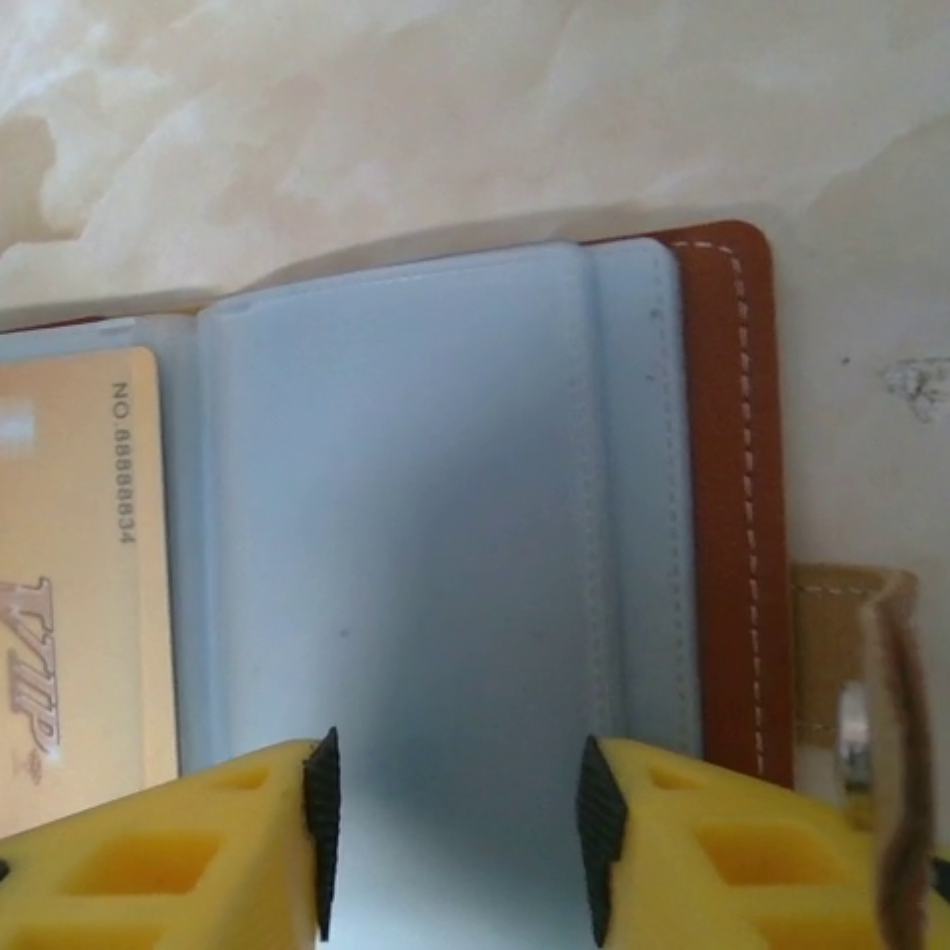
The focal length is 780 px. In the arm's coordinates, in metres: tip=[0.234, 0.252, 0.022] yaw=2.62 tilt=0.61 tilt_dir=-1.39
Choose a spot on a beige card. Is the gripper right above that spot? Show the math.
Beige card: at (40, 683)
Going straight down, the gripper lands at: (480, 760)
Error right in the image: about -0.074 m
Error up in the image: about 0.004 m
Image right, in the arm's axes = (cos(yaw), sin(yaw)) = (cos(2.62), sin(2.62)) = (-0.867, 0.498)
Image up, in the arm's axes = (-sin(yaw), cos(yaw)) = (-0.498, -0.867)
Move = error right * image right + error up * image up = -0.074 * (-0.867, 0.498) + 0.004 * (-0.498, -0.867) = (0.062, -0.040) m
Target = tip + move = (0.234, 0.252) + (0.062, -0.040) = (0.296, 0.212) m
Length of the move = sqrt(0.062^2 + (-0.040)^2) = 0.074 m
Lined up (within 0.02 m)? 0.074 >= 0.02, so no
